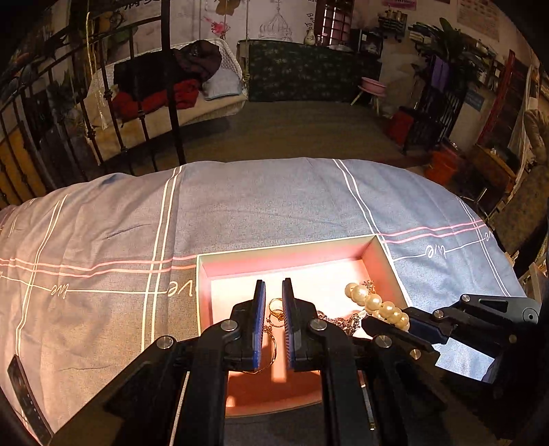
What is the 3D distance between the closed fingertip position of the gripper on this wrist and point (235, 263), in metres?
0.096

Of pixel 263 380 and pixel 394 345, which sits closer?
pixel 394 345

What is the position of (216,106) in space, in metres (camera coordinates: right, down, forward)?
(-0.359, -0.773, 1.106)

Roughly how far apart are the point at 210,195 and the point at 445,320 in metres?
0.330

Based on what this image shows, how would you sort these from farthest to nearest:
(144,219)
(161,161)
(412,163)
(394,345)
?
1. (412,163)
2. (161,161)
3. (144,219)
4. (394,345)

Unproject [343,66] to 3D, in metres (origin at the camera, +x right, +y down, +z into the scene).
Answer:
(0.868, -2.068, 1.934)

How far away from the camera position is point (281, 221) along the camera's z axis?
11.67 inches

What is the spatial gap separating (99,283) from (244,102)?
134.1 centimetres

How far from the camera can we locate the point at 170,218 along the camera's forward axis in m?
0.293

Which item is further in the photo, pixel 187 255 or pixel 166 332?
pixel 187 255

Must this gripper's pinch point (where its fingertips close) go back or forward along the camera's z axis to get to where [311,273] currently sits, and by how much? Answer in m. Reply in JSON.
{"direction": "forward", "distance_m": 0.117}

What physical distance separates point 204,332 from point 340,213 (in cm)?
28.0

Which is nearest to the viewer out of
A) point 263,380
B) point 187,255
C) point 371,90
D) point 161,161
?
point 263,380

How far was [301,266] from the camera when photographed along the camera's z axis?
252mm

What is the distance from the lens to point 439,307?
0.706 ft

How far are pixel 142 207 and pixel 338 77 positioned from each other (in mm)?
2763

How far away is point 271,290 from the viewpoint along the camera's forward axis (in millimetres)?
231

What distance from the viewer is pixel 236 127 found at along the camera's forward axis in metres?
1.607

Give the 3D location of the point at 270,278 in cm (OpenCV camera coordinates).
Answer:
(-0.5, 5.5, 24.0)

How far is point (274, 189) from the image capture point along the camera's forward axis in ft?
1.115

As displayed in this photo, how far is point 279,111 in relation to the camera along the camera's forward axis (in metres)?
1.905

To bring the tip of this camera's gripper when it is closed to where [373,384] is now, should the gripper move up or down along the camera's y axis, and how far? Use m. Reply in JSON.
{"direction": "down", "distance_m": 0.020}

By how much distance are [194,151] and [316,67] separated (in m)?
1.791

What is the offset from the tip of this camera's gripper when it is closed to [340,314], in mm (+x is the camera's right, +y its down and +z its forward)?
(75, 59, 87)

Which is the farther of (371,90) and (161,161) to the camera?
(371,90)

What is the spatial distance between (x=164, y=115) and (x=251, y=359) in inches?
53.38

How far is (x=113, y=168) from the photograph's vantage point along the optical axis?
99.7cm
